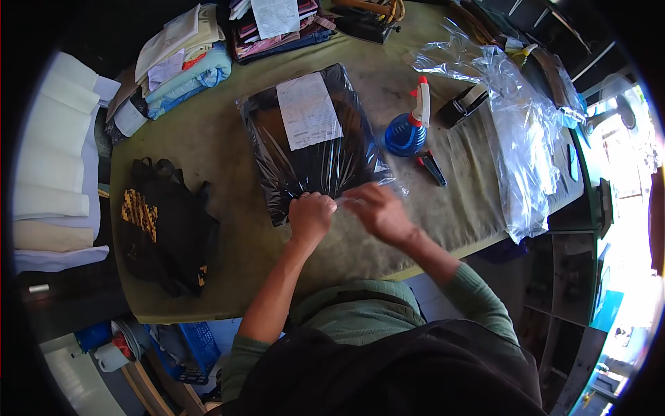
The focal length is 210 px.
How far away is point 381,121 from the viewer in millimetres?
465

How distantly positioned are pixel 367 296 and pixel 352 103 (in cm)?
39.5

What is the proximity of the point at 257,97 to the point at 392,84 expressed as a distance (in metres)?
0.346

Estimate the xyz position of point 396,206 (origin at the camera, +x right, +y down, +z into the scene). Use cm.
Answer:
(9.1, -2.3, 33.6)

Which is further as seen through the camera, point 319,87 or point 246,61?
point 246,61

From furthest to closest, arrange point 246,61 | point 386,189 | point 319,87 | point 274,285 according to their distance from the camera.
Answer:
1. point 246,61
2. point 319,87
3. point 386,189
4. point 274,285

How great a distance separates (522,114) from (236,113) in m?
0.826

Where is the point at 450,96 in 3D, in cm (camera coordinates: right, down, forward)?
(31.4, -35.5, 47.2)

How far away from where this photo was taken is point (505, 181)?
46.0 centimetres

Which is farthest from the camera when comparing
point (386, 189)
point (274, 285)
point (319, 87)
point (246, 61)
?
point (246, 61)

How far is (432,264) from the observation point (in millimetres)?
322

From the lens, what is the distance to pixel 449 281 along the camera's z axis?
12.11 inches

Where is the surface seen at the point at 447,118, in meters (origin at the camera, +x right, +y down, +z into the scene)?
(0.275, -0.263, 0.450)

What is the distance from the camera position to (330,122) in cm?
40.1

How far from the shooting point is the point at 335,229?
0.456 meters

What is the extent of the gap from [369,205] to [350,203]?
0.034 meters

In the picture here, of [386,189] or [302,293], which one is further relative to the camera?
[302,293]

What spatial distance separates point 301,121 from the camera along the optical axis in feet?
1.305

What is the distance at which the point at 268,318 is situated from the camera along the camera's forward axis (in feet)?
0.894

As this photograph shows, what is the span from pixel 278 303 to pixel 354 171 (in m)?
0.277

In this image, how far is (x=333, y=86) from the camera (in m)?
0.404

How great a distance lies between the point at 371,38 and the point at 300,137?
423 millimetres
